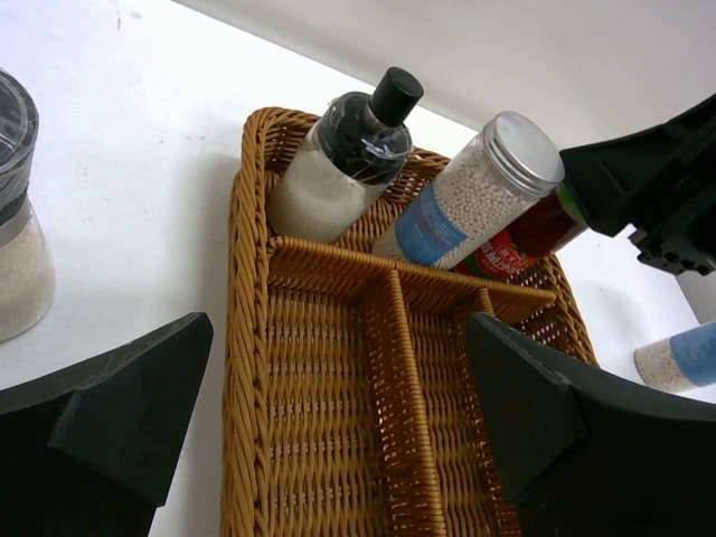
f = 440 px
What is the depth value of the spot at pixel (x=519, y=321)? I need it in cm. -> 40.3 centimetres or so.
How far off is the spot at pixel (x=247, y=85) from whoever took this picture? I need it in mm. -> Depth: 414 millimetres.
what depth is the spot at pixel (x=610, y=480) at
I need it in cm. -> Maybe 6.5 centimetres.
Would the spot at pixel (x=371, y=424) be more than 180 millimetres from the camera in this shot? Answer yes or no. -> yes
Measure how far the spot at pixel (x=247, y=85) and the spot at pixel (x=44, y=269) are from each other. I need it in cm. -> 27.0 centimetres
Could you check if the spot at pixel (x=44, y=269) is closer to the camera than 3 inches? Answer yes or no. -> no
